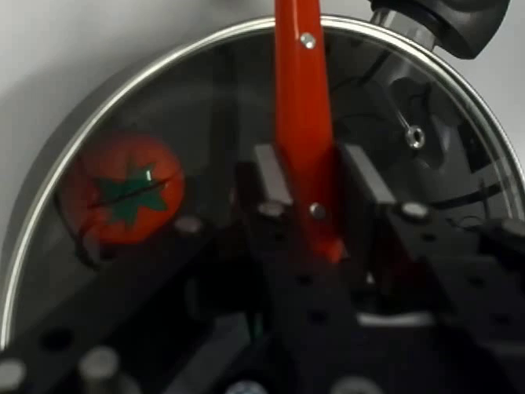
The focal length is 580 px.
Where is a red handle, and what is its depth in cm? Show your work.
Location: (306, 147)
Edge pixels: (275, 125), (330, 119)
Span in the image = √((330 − 275)² + (125 − 119)²) = 55 px
Real span ≈ 1.6 cm
Distance = focal length × real span / span in the image = 580 × 1.6 / 55 = 16.9 cm
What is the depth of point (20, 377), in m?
0.081
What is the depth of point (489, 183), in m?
0.279
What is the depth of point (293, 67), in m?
0.175
